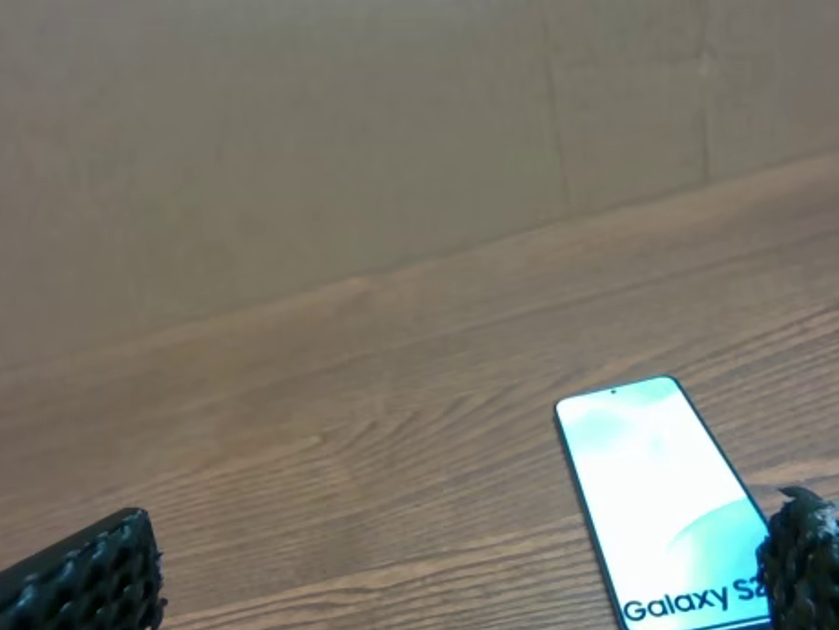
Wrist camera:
Measured along the approach axis, the fingertips are short of the phone by 0.137 metres.
The sideways correction needed to align the end effector with the phone is 0.108 metres right.
